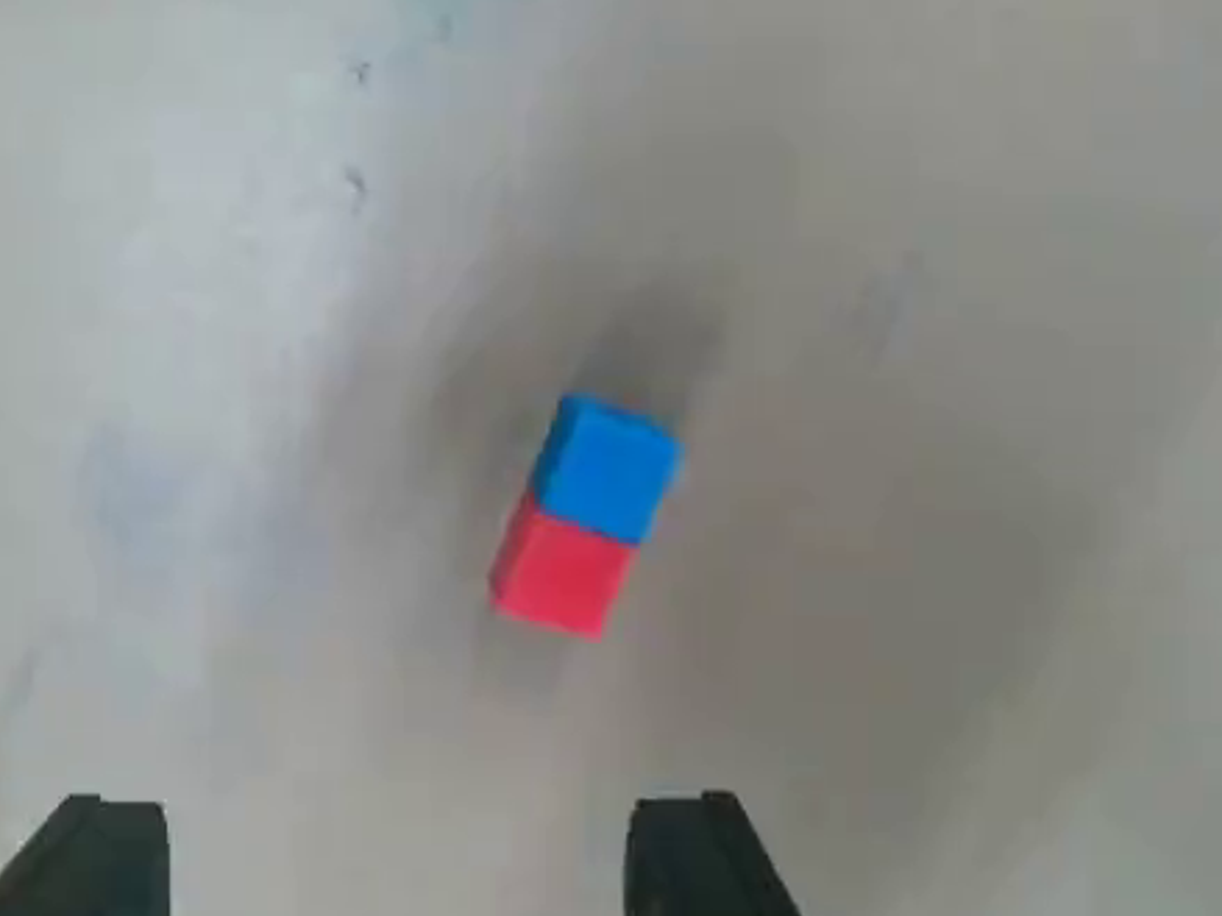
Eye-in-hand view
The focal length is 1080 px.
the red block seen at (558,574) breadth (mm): 40
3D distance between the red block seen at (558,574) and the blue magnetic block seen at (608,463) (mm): 39
